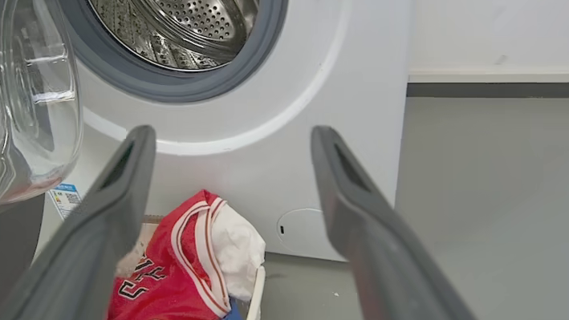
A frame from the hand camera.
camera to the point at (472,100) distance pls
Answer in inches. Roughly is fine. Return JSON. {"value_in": 44}
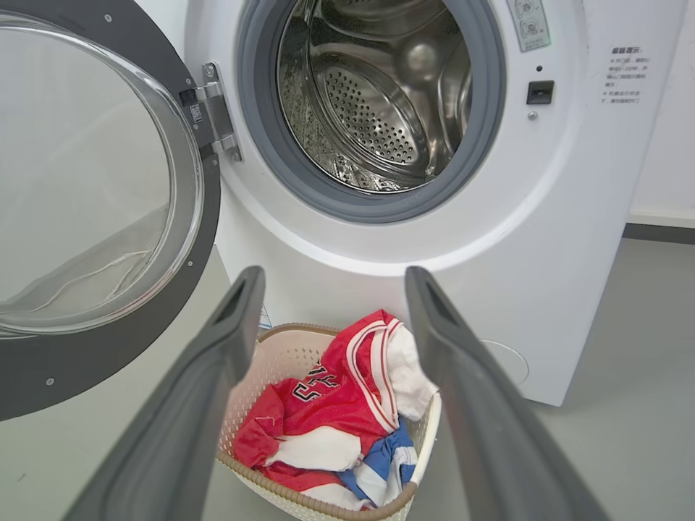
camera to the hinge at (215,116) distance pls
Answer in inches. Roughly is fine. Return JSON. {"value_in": 20}
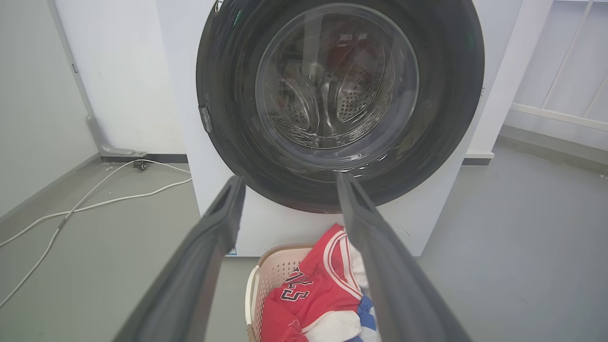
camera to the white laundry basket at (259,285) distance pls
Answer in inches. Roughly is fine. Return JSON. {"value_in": 19}
